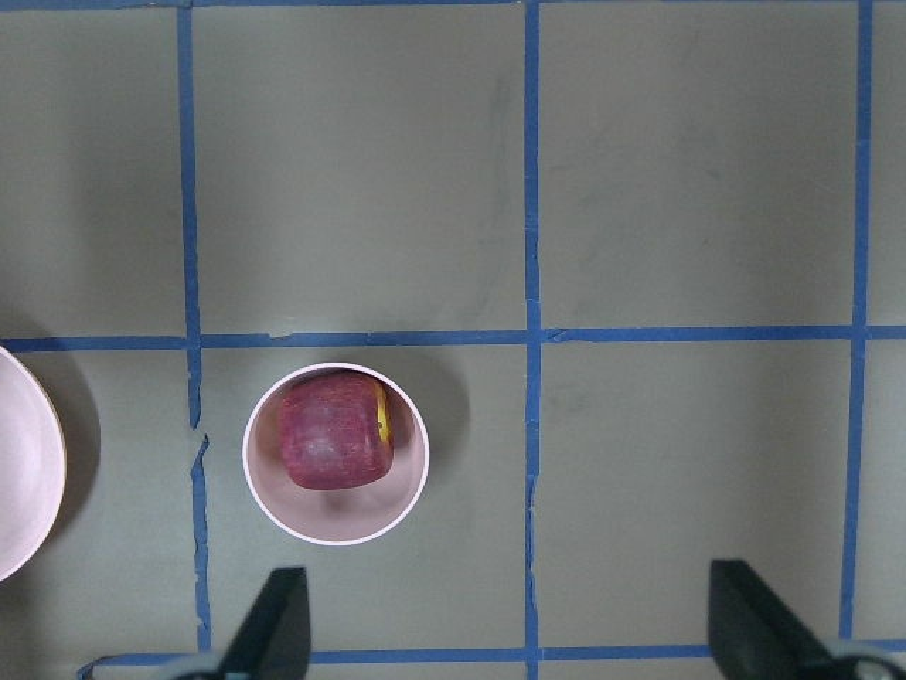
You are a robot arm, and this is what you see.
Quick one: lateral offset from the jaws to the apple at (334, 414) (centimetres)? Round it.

left by 9 centimetres

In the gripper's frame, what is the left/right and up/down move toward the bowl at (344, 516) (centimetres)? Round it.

left by 9 centimetres; down by 9 centimetres

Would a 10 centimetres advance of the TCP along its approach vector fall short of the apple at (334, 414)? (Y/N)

Y

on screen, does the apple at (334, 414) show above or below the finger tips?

above

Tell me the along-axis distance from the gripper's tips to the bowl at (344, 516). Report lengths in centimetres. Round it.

28 centimetres

